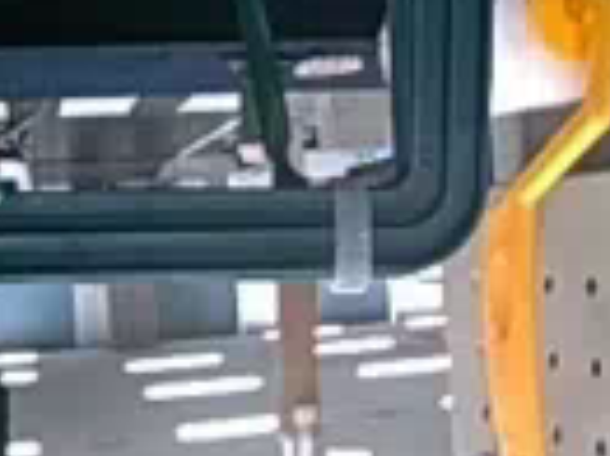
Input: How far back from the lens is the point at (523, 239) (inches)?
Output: I'd say 9.6in.
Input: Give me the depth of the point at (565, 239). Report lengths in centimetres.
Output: Roughly 37.3cm.
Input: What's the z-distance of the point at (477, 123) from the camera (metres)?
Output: It's about 0.103m away.
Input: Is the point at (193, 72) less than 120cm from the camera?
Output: no
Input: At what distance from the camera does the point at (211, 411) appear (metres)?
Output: Around 4.886m.
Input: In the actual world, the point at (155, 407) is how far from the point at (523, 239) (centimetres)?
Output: Somewhere around 480.9cm.
